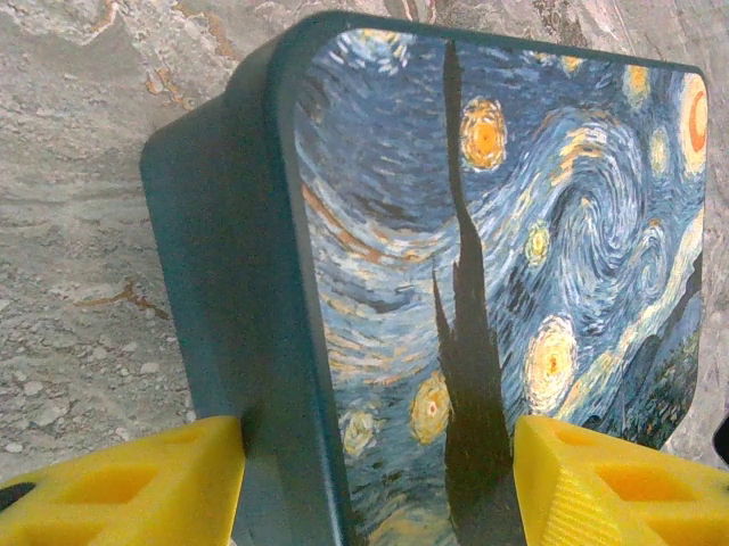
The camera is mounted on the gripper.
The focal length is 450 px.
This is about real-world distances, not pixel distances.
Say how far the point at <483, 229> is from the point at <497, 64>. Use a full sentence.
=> The point at <497, 64> lies at a distance from the point at <483, 229> of about 1.2 inches.
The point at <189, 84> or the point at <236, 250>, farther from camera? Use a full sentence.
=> For the point at <189, 84> versus the point at <236, 250>, the deeper object is the point at <189, 84>.
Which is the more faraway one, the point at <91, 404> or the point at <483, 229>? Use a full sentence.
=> In terms of distance to the camera, between the point at <91, 404> and the point at <483, 229> the larger belongs to the point at <91, 404>.
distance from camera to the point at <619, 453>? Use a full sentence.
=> From the viewpoint of this photo, the point at <619, 453> is 2.8 inches away.
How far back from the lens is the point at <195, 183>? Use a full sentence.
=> The point at <195, 183> lies at roughly 3.3 inches from the camera.
